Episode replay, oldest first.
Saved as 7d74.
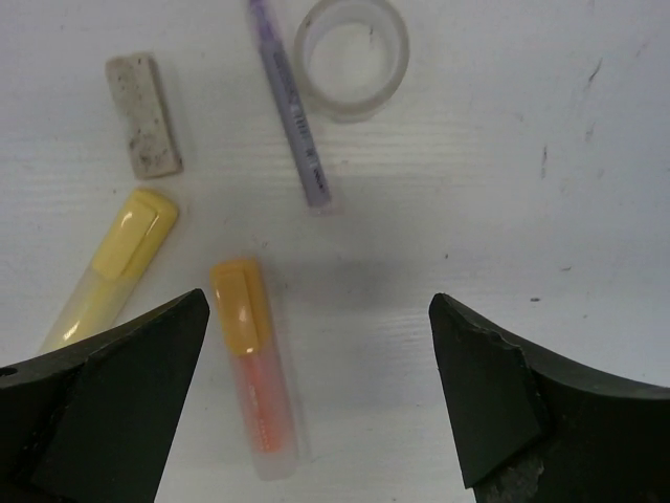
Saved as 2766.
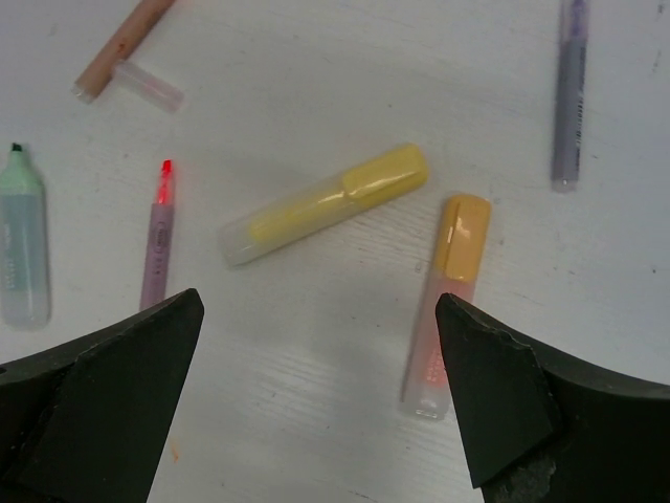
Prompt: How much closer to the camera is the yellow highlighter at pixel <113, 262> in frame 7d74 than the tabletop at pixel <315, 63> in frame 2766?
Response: 0.040 meters

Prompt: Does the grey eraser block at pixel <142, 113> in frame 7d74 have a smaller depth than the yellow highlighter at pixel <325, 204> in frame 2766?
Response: yep

